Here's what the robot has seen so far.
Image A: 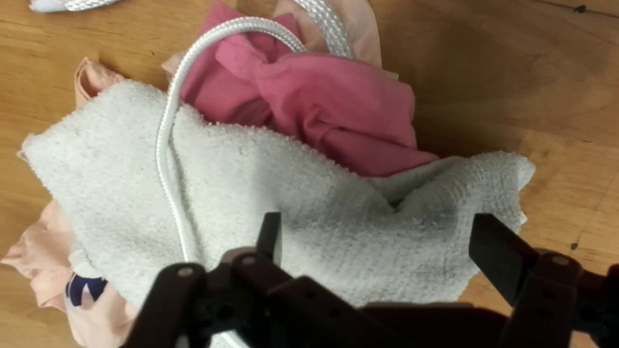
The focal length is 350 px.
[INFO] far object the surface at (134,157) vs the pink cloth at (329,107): The surface at (134,157)
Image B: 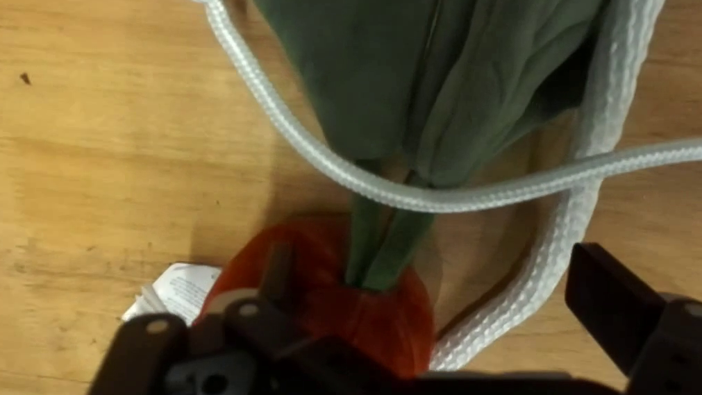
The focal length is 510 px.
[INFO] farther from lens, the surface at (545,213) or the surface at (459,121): The surface at (545,213)
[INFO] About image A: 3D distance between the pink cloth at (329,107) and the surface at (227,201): 7 cm
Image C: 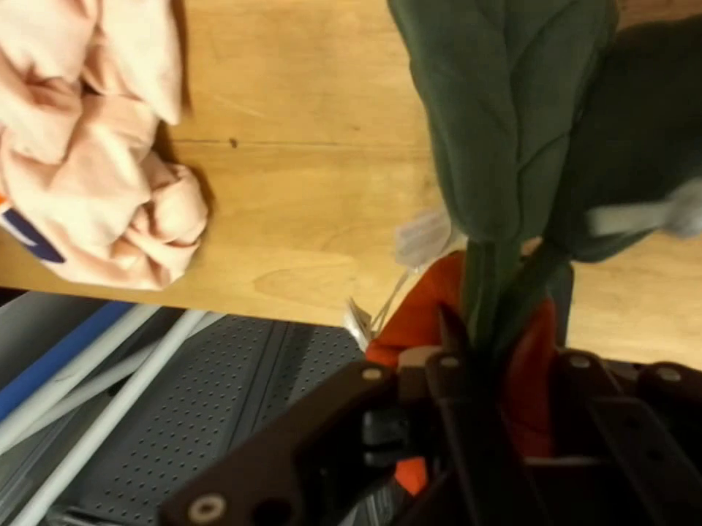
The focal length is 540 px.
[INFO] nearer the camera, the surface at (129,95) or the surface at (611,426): The surface at (611,426)
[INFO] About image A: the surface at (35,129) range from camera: 30 cm
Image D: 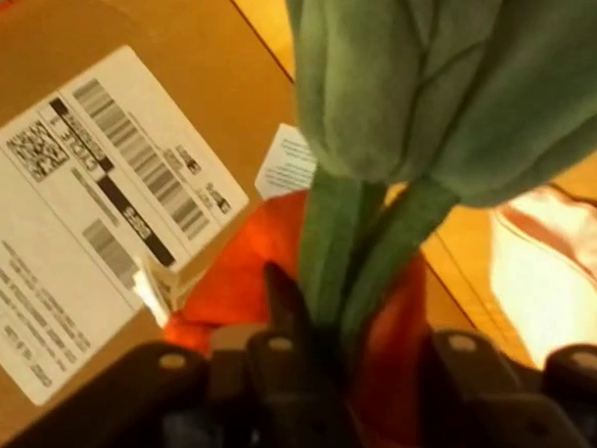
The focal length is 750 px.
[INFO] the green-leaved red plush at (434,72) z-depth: 11 cm
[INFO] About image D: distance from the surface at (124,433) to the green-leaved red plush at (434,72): 7 cm
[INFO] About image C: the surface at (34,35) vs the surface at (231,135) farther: The surface at (231,135)
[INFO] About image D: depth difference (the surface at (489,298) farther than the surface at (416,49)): 35 cm
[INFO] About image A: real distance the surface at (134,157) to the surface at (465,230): 19 cm
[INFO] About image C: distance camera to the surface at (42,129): 28 cm
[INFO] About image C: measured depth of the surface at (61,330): 122 cm
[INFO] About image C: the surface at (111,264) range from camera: 35 cm
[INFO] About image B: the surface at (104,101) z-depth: 19 cm
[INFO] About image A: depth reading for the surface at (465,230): 17 cm
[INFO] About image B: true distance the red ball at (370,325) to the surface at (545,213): 8 cm
